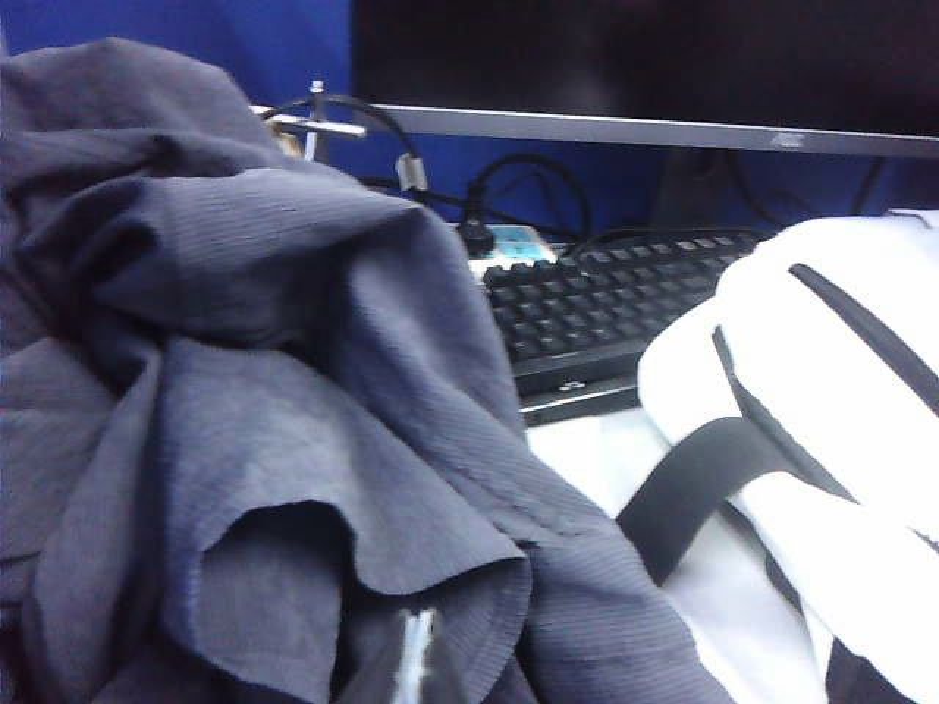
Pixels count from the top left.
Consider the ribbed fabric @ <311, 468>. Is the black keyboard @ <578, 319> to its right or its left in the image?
right
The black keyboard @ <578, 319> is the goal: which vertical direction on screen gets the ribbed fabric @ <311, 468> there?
up
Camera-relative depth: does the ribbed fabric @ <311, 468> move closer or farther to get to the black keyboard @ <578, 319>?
farther
